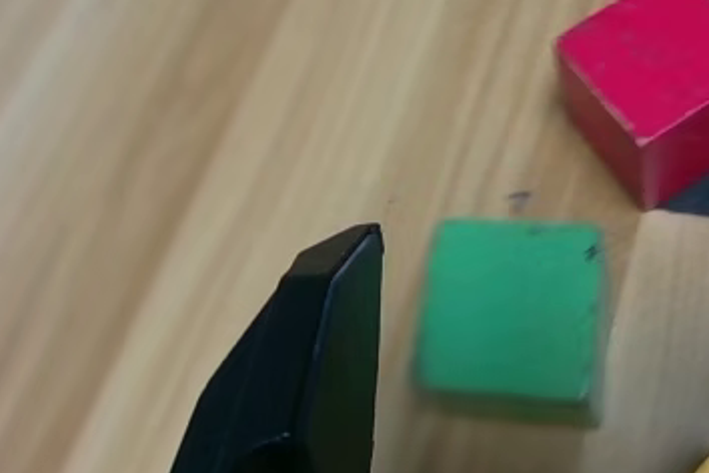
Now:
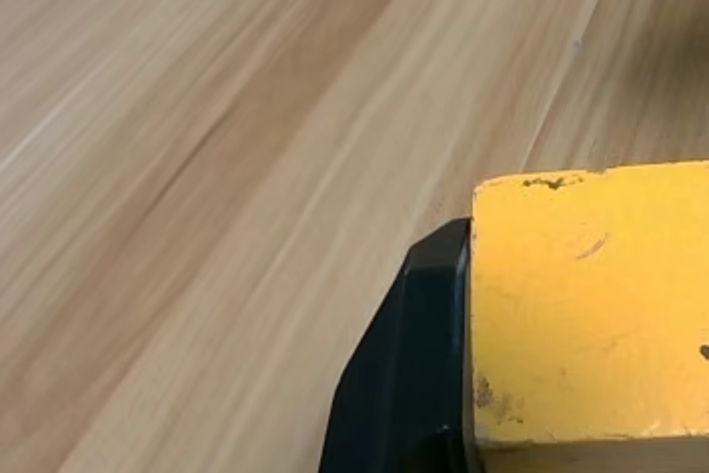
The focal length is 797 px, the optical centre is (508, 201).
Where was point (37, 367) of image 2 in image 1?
[206, 53]
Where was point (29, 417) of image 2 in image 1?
[209, 87]
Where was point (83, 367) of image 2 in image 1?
[241, 48]
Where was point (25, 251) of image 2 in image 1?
out of view
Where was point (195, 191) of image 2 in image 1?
out of view
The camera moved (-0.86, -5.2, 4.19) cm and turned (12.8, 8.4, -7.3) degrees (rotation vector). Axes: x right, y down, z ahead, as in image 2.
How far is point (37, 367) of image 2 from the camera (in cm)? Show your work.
In image 1: (206, 53)
Lens distortion: small
With the camera's turn undone = (206, 53) rotated by (-12.8, -8.4, 7.3) degrees = (83, 182)
Shift in y = 182 - 367 = -185 px
Pixels from centre = 182 - 201 = -19 px
Depth = (focal length * move down - pixels from centre * move ahead) / shift = (797 * (-5.2) - (-19) * 4.19) / (-185) = (-4144.4 - (-79.61)) / (-185) = -4064.79 / (-185) = 22.0 cm
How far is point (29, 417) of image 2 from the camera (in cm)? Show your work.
In image 1: (209, 87)
Lens distortion: small
With the camera's turn undone = (209, 87) rotated by (-12.8, -8.4, 7.3) degrees = (79, 217)
Shift in y = 217 - 417 = -200 px
Pixels from centre = 217 - 201 = 16 px
Depth = (focal length * move down - pixels from centre * move ahead) / shift = (797 * (-5.2) - 16 * 4.19) / (-200) = (-4144.4 - 67.04) / (-200) = -4211.44 / (-200) = 21.1 cm
